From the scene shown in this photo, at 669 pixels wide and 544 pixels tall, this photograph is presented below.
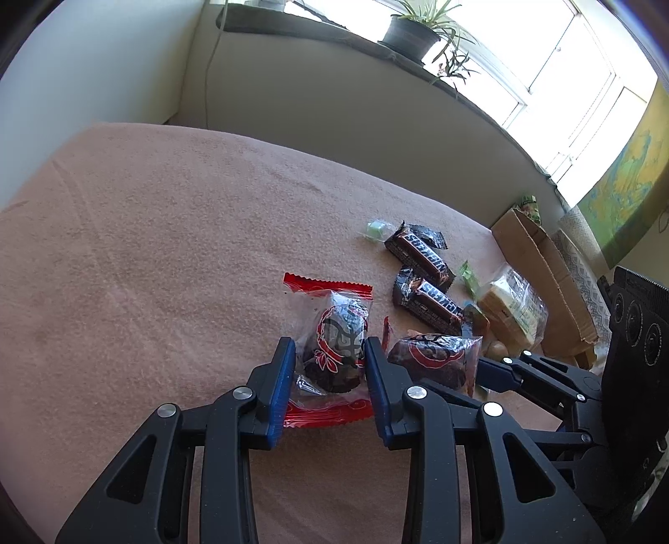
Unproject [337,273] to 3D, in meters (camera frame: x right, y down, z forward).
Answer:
(0.006, -0.004, 0.190)

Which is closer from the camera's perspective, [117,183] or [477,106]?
[117,183]

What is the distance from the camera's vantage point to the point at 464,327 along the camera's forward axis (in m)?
0.194

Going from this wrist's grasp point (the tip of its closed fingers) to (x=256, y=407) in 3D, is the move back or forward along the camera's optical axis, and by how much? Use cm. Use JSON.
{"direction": "back", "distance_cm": 5.6}

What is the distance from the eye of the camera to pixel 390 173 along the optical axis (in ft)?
2.332

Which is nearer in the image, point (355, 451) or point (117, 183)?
point (355, 451)

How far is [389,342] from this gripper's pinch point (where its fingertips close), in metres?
0.058

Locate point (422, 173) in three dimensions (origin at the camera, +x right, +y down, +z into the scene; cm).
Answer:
(28.7, -32.5, 71.1)

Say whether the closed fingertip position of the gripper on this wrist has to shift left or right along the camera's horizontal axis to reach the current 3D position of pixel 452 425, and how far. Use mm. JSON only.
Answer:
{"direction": "right", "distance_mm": 37}

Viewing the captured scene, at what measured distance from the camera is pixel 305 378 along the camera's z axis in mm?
111

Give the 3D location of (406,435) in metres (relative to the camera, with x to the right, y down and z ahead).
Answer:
(0.023, 0.047, 0.064)

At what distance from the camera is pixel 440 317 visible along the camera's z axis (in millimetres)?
188

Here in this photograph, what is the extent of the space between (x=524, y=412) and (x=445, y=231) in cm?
23.9

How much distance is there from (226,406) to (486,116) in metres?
0.861

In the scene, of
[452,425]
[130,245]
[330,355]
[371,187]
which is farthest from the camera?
[371,187]

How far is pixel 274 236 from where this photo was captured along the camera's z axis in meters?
0.188

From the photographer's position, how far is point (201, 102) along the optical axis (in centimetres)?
47.9

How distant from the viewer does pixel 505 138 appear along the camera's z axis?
592mm

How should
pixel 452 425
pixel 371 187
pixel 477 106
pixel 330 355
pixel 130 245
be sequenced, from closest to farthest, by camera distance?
pixel 452 425
pixel 330 355
pixel 130 245
pixel 371 187
pixel 477 106

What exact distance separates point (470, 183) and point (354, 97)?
0.492 meters

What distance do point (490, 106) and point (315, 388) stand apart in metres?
1.821

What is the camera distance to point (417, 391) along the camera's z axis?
77 millimetres

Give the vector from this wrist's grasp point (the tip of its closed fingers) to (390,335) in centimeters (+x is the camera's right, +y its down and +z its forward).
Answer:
(4.3, 0.5, 4.4)

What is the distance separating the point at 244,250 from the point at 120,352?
0.105 meters

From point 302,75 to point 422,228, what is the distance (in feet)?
1.631

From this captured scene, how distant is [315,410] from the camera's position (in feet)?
0.346
